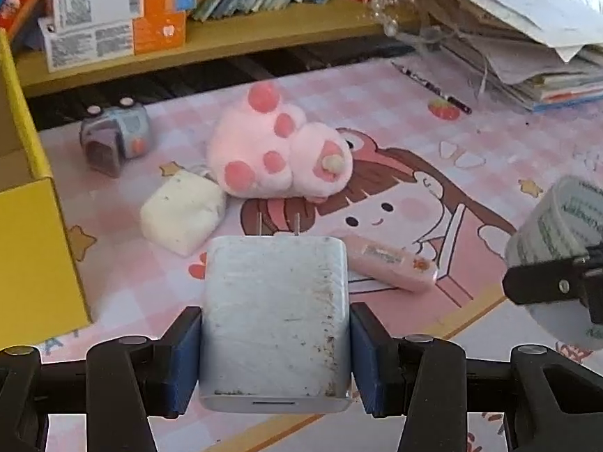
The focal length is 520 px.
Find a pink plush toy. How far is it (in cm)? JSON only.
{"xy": [278, 149], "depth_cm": 36.9}
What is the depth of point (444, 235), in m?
0.40
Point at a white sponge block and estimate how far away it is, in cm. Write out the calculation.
Location: (184, 212)
Edges: (158, 245), (208, 177)
Apparent size = sqrt((208 - 158)^2 + (245 - 177)^2) = 84 px
Actual size ≈ 6.1 cm
Depth = focal length * actual size / apparent size = 520 * 6.1 / 84 = 37.8 cm
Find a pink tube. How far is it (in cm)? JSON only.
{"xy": [393, 260], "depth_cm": 34.6}
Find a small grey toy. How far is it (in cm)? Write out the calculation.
Location: (118, 131)
Edges: (81, 148), (151, 129)
Apparent size = sqrt((151 - 81)^2 + (148 - 129)^2) = 73 px
Actual size ≈ 5.9 cm
Depth = focal length * actual size / apparent size = 520 * 5.9 / 73 = 42.0 cm
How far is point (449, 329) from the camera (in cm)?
32.8
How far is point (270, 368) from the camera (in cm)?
12.9
